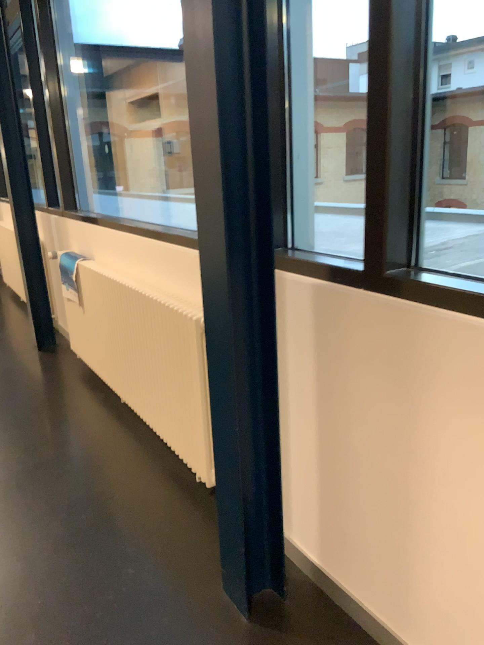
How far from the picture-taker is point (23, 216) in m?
4.20

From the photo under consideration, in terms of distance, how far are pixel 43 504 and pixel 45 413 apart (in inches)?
37.5

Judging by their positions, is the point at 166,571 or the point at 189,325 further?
the point at 189,325

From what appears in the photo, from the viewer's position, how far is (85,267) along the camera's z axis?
3.43 metres

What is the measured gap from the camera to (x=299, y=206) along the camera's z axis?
1.79 m

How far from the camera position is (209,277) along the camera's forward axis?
144cm

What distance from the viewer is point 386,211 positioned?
4.38 ft

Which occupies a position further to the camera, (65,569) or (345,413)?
(65,569)

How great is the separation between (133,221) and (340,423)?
1.79 metres

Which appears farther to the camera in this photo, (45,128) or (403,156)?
(45,128)

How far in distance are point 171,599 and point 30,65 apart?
3.63 metres

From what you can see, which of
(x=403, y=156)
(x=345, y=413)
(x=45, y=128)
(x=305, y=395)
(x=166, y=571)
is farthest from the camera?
(x=45, y=128)

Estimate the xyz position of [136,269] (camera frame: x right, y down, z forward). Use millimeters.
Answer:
(-546, -239, 2801)

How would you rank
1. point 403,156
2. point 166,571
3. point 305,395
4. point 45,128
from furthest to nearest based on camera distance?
point 45,128 → point 166,571 → point 305,395 → point 403,156

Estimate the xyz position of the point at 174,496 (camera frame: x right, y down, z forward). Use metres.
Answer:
(-0.29, 0.79, 2.34)

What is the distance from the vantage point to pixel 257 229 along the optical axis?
58.4 inches

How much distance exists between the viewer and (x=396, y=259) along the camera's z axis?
53.7 inches

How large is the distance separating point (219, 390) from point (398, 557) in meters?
0.68

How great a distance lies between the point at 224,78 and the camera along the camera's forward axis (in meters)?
1.28

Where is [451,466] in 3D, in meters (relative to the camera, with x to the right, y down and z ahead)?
(0.49, 0.35, 1.25)

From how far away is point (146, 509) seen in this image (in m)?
2.25

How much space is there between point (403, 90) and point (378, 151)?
0.14 metres

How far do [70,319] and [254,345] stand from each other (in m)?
2.76
